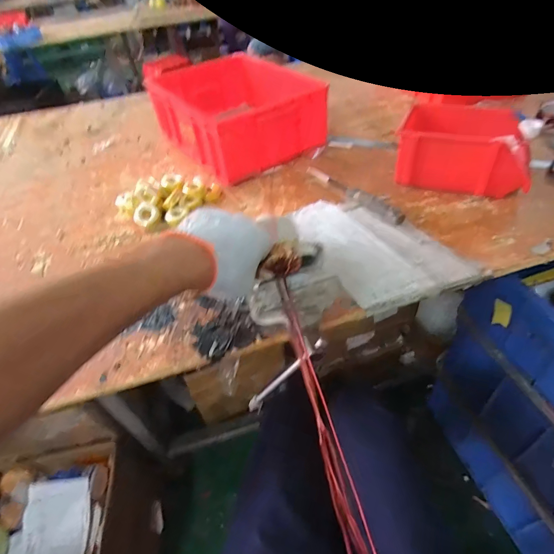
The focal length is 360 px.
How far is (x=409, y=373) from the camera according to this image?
126.2cm

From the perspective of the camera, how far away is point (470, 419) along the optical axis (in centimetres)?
98.2

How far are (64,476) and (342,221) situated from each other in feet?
2.859

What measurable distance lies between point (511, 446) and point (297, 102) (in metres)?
0.930

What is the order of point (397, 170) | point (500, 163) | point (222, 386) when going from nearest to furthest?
point (500, 163) → point (397, 170) → point (222, 386)

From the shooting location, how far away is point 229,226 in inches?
14.55

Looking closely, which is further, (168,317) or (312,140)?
(312,140)

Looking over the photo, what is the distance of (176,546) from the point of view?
3.340ft

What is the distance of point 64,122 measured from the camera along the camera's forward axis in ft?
4.000

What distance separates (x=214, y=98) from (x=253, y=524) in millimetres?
1008

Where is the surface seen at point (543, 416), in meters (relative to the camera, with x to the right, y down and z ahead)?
(0.529, 0.277, 0.717)

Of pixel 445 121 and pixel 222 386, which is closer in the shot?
pixel 445 121

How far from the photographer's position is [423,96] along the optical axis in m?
1.054

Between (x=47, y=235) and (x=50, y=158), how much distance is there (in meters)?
0.402

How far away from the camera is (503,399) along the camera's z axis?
0.806 meters

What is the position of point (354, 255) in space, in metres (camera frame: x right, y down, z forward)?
(0.133, -0.036, 0.616)

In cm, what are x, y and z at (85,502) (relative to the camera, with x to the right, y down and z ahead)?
(-43.8, 51.5, 82.7)

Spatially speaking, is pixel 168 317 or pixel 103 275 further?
pixel 168 317

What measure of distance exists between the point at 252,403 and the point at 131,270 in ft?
0.983

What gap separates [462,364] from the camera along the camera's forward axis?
3.026 feet

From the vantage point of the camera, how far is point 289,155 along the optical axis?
0.876m

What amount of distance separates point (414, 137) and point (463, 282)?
307mm

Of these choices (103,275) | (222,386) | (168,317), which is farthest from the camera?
(222,386)
